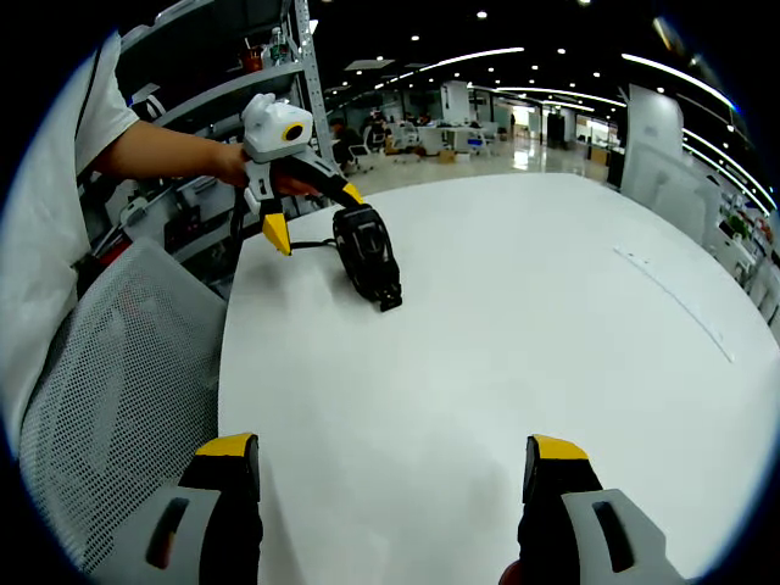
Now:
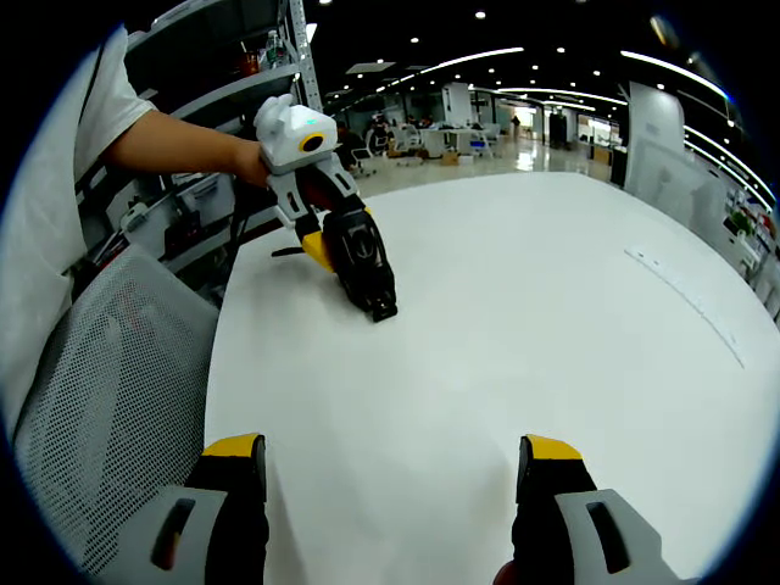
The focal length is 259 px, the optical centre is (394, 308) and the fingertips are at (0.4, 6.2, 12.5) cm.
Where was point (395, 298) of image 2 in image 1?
[400, 290]
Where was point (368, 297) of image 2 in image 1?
[375, 289]
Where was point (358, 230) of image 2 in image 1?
[368, 227]
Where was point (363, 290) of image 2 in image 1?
[371, 283]
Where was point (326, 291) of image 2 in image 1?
[334, 283]
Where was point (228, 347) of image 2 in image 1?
[239, 337]
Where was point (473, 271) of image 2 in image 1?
[472, 266]
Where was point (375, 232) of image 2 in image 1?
[383, 229]
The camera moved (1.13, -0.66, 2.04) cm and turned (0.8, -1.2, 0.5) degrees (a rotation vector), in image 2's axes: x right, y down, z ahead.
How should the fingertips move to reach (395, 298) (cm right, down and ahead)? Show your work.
Match in image 1: (400, 290)
Lens distortion: too large to triangulate
Depth by eye ~ 24.9 cm
Right of the camera = (x - centre x) * depth / focal length = (395 - 394) * 24.9 / 259 = 0.1 cm
Down from the camera = (y - centre y) * depth / focal length = (298 - 308) * 24.9 / 259 = -1.0 cm
Offset = (right, down, depth) - fingertips = (0.1, -1.0, 24.9) - (0.4, 6.2, 12.5) = (-0.3, -7.2, 12.4) cm
Would closing now pinch that exact spot? no
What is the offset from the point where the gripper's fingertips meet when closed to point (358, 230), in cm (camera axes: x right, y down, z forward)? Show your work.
Match in image 1: (368, 227)
Lens distortion: small
Without the rotation = (368, 227) rotated by (-0.8, 1.2, -0.5) degrees = (373, 231)
Parallax in x = 373 - 358 = 15 px
Pixels from centre = 373 - 394 = -21 px
Depth = (focal length * move right - pixels from centre * move ahead) / parallax = (259 * 1.13 - (-21) * 2.04) / 15 = (292.67 - (-42.84)) / 15 = 335.51 / 15 = 22.4 cm
Right of the camera ~ -3.2 cm
Down from the camera ~ -7.0 cm
Offset = (right, down, depth) - fingertips = (-3.2, -7.0, 22.4) - (0.4, 6.2, 12.5) = (-3.6, -13.2, 9.9) cm
Would closing now pinch that exact spot? no
